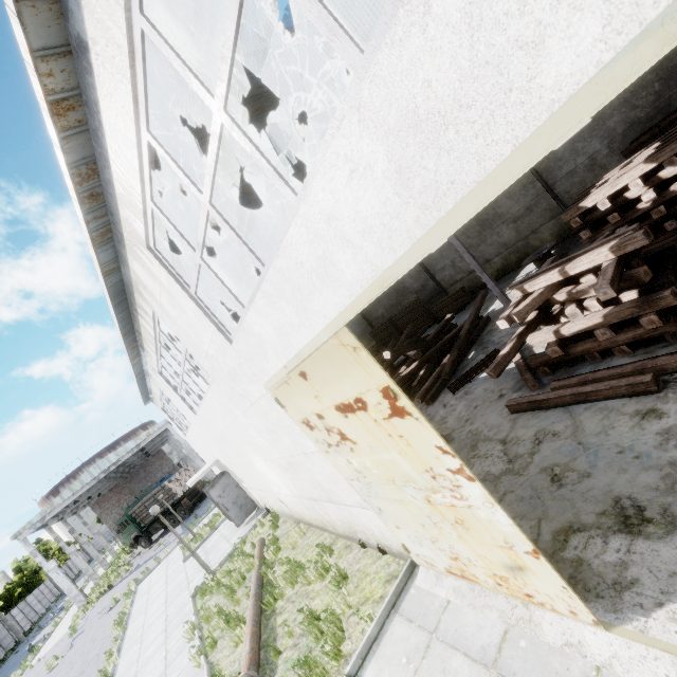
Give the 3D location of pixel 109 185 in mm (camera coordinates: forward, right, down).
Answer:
(4988, -3375, -2253)

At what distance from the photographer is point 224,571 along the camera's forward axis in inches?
454

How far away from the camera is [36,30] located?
3.18 meters

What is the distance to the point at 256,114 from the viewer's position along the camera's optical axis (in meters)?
6.86

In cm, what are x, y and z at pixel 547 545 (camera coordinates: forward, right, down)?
(437, 270, 267)

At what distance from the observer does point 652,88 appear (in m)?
11.8

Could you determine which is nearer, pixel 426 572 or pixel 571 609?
pixel 571 609

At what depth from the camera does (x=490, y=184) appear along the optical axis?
1.67m

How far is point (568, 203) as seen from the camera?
1516 cm

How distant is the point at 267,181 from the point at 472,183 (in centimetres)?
912

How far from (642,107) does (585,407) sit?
1311 centimetres

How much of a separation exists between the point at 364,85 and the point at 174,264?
15.2 feet

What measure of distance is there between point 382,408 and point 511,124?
2671 mm

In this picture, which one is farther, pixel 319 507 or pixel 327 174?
pixel 319 507

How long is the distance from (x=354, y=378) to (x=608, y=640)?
11.3 feet

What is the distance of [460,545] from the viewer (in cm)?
421

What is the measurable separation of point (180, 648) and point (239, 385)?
8.83 metres

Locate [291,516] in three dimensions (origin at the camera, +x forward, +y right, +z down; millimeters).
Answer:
(11422, -1588, 6014)

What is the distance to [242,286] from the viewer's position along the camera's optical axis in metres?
16.0

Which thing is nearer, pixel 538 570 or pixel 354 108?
pixel 354 108

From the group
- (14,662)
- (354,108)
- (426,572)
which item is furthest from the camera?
(14,662)

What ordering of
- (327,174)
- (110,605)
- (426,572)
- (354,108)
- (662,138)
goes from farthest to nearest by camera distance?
(110,605)
(662,138)
(426,572)
(327,174)
(354,108)

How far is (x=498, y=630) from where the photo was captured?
404 centimetres
